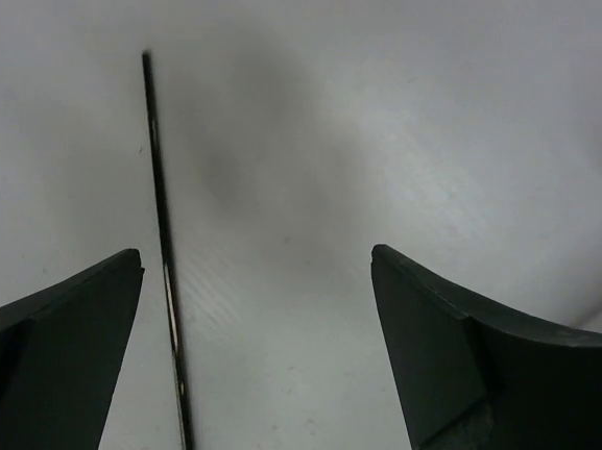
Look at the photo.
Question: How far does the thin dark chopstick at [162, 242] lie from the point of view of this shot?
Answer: ~20.1 centimetres

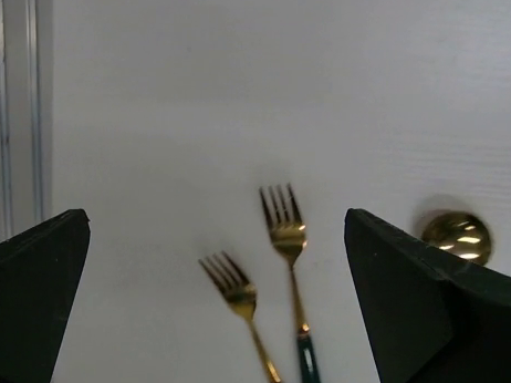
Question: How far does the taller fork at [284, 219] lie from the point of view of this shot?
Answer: ~28.5 centimetres

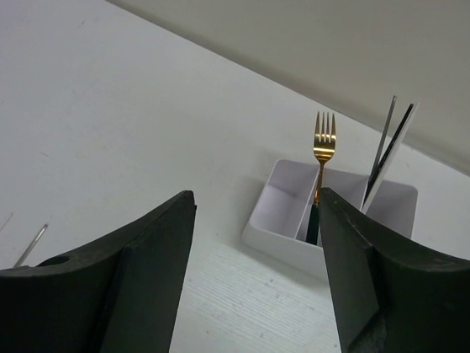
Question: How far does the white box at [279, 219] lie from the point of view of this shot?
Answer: ~43.5 centimetres

